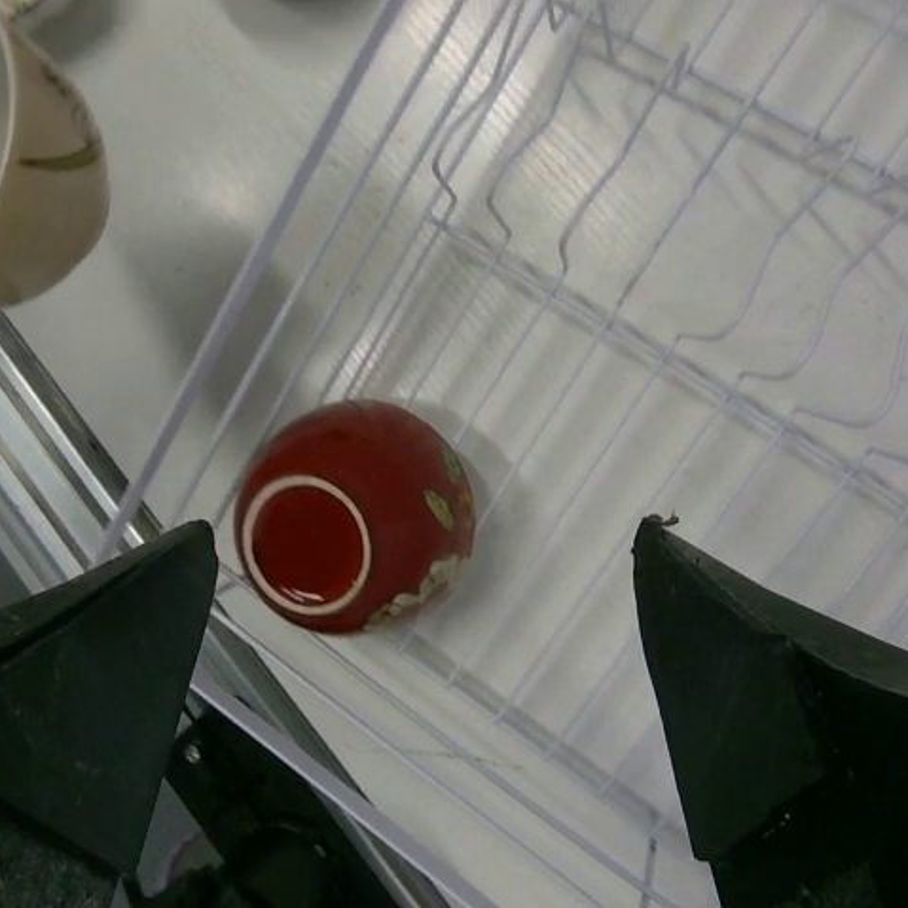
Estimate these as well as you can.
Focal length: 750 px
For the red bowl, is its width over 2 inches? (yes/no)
Yes.
